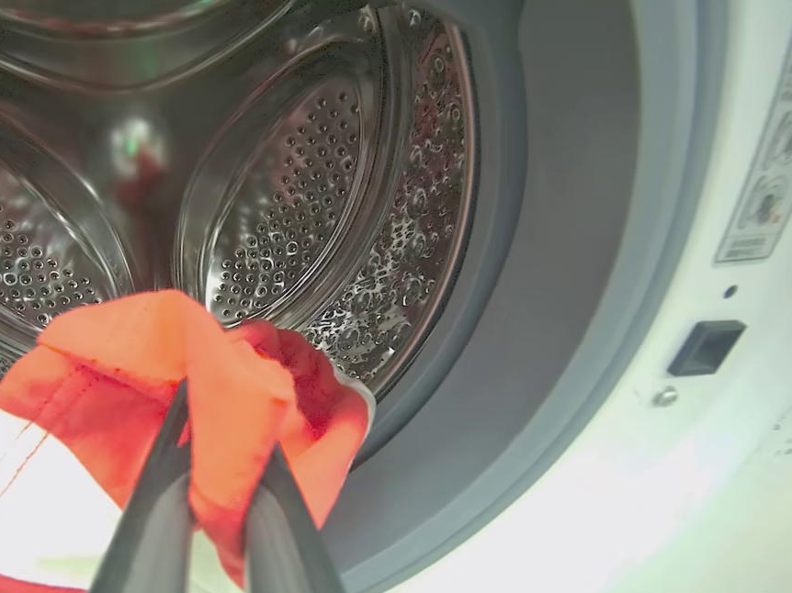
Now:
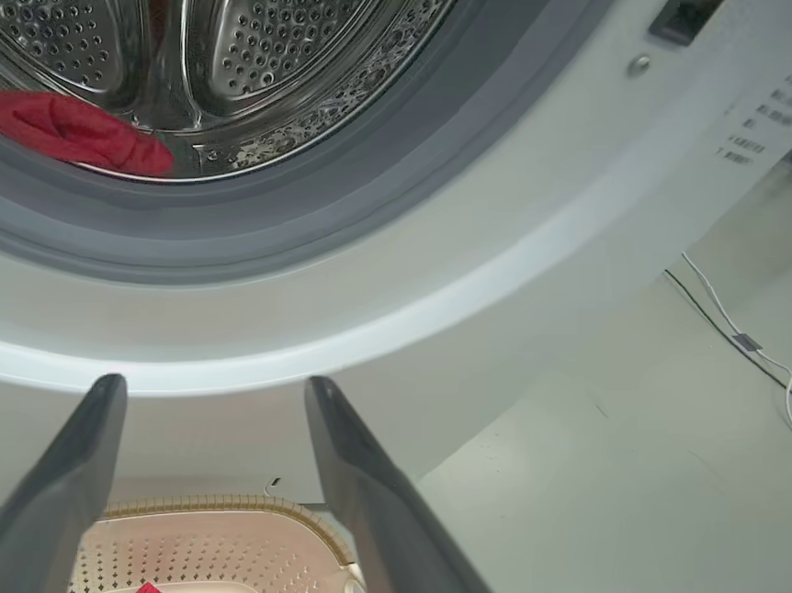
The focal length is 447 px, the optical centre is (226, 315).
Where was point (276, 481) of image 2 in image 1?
out of view
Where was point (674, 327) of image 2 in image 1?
hidden
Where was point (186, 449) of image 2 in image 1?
out of view
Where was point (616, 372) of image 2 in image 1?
hidden
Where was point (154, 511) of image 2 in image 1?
out of view
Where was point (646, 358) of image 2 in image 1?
hidden
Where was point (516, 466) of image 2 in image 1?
out of view
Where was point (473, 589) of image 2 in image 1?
on the gripper
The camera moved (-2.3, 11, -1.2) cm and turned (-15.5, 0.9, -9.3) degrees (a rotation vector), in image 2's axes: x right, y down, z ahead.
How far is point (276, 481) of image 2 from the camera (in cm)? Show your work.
Match in image 1: out of view, so can't triangulate
Depth by eye ~ 39.1 cm
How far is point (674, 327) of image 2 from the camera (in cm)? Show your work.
Match in image 1: hidden, so can't triangulate
Depth by eye ~ 89.0 cm
